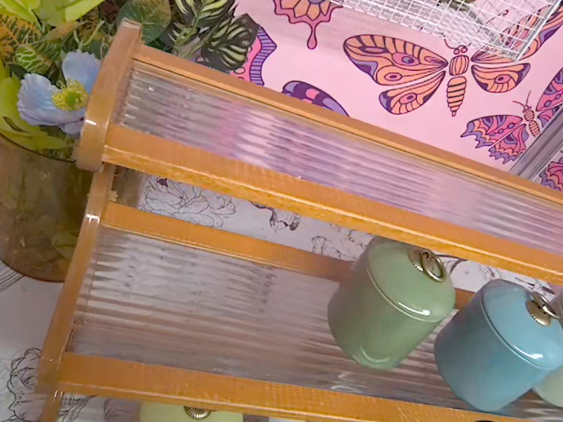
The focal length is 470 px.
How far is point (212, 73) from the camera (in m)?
0.305
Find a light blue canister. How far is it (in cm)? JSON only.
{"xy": [501, 347], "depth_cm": 34.9}
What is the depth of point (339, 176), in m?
0.291
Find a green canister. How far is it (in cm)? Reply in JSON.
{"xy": [394, 297], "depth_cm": 32.7}
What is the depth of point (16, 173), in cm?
40.7
